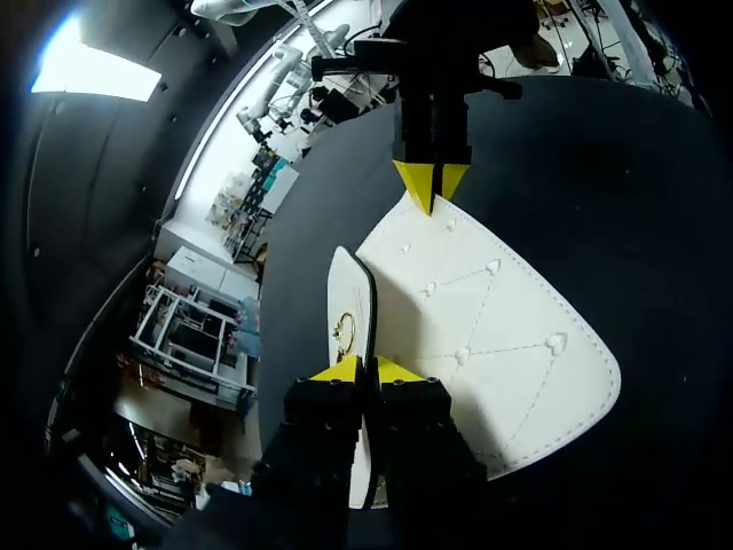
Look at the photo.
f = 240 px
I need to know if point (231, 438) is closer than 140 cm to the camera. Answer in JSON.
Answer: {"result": false}
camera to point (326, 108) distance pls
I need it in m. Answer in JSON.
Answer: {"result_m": 3.664}
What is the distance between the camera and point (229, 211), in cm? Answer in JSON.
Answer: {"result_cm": 484.1}
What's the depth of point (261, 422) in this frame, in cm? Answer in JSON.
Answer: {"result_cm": 36.8}
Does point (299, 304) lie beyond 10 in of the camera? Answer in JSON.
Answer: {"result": true}
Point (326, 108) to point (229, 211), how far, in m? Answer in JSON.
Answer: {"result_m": 3.136}
